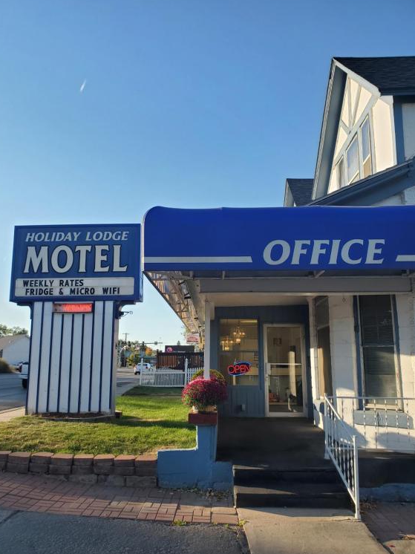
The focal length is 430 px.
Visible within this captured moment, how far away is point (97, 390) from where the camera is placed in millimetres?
10401

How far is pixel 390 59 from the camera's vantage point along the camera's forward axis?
10578 mm

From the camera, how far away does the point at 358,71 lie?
32.3 ft

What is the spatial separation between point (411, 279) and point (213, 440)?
4.08m

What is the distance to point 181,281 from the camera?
840 centimetres

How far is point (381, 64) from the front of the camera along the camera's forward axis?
10.2 m

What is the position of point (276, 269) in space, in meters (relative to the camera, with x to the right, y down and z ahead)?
(1.03, -0.12, 6.33)

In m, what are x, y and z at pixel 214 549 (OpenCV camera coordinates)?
(0.07, 2.88, 4.53)

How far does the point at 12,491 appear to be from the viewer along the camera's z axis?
577 cm

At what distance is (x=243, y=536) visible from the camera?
4.83m

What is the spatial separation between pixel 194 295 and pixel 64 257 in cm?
379

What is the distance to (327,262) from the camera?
20.6 ft

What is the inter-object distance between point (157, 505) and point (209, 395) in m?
1.69

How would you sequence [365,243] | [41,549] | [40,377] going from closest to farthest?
[41,549] < [365,243] < [40,377]

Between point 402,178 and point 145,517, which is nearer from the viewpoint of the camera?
point 145,517

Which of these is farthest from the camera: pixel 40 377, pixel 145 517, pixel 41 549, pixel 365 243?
pixel 40 377

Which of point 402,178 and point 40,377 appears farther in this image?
point 40,377

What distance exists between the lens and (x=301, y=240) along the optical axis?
634 cm

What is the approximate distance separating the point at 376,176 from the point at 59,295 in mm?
7822

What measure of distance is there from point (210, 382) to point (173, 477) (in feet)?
4.89

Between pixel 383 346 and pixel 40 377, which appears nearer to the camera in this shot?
pixel 383 346

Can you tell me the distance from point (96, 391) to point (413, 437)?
701 cm

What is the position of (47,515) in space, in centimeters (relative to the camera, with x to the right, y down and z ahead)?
(-191, 286, 511)
